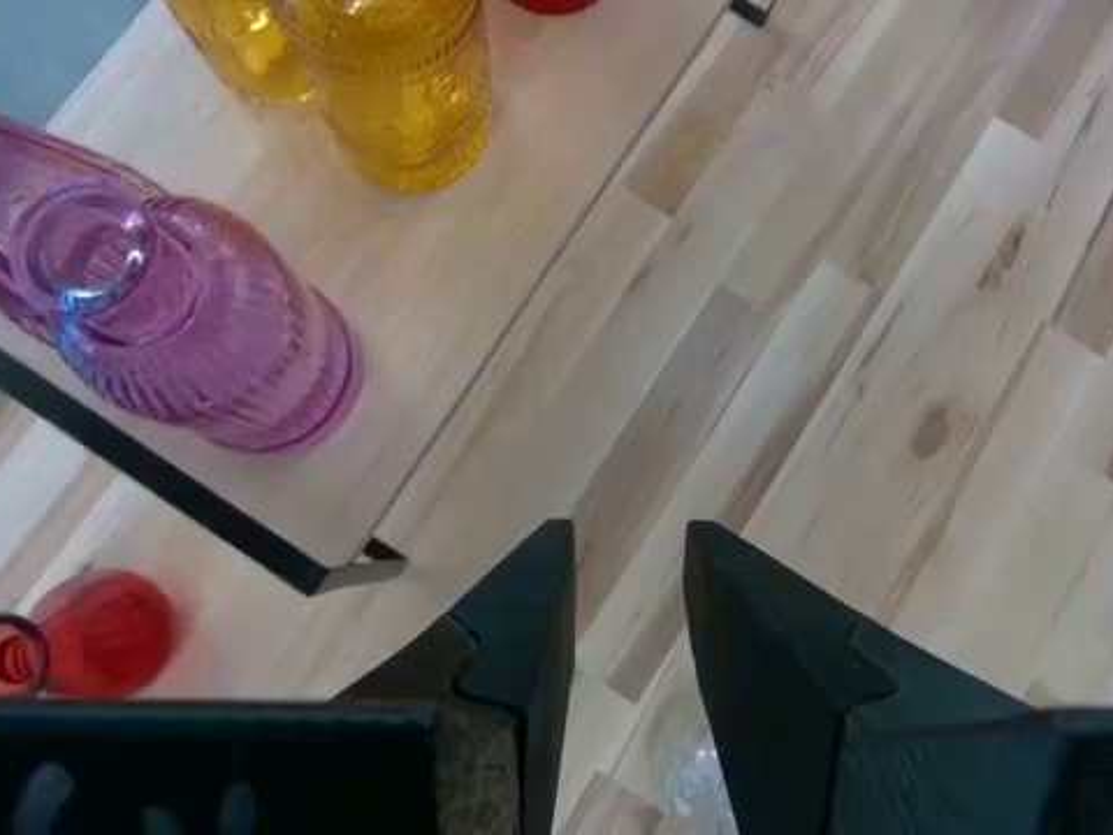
What is the direct line distance between the small vase seen at x=202, y=337 and the red vase seen at x=89, y=650?

229 millimeters.

Determine whether the red vase seen at x=89, y=650 or the small vase seen at x=202, y=337 is closer to the camera.

The small vase.

would the small vase seen at x=202, y=337 be more than 100 millimeters across

No.

